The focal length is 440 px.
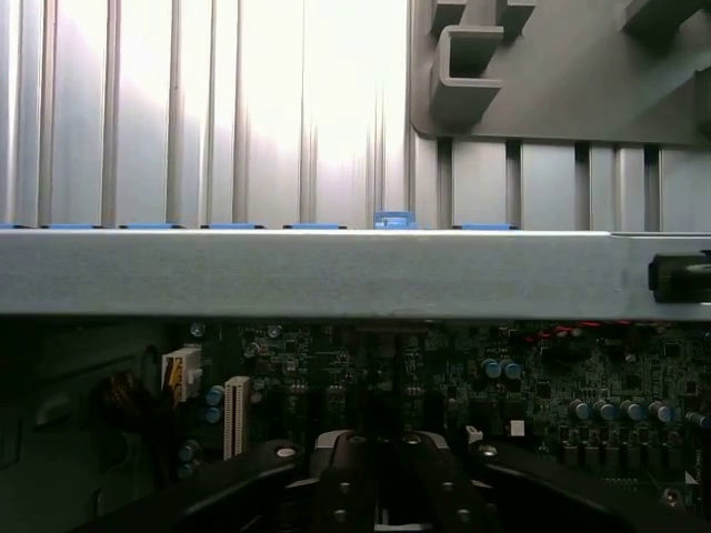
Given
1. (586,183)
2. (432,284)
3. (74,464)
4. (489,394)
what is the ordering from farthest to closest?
(586,183) > (489,394) > (74,464) > (432,284)

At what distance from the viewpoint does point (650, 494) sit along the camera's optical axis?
0.225 m

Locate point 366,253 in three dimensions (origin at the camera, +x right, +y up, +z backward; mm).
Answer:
(2, 3, -83)

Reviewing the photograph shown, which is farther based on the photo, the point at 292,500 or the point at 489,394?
the point at 489,394

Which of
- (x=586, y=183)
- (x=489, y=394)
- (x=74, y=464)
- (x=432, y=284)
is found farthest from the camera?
(x=586, y=183)

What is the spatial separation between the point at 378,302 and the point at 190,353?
0.549 feet

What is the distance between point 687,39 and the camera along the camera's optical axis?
0.808 ft

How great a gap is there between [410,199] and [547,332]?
103 mm

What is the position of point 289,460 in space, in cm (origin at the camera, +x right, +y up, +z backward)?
(-1.5, -4.3, -10.0)

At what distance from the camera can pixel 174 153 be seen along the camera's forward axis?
25.7 centimetres

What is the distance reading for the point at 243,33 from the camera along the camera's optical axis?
258mm

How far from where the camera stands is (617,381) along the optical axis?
227 millimetres

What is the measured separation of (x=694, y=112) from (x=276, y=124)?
0.786 ft

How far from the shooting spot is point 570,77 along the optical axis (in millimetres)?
247

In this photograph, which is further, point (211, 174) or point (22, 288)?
point (211, 174)

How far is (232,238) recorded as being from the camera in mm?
84

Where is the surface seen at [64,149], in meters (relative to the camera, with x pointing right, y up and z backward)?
(-0.172, 0.073, -0.257)

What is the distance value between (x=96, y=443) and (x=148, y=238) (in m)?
0.136

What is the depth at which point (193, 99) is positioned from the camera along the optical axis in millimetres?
257

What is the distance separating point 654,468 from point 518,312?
210 millimetres

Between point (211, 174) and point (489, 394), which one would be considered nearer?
point (489, 394)

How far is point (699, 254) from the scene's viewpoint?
82 millimetres

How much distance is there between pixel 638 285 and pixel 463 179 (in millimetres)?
179
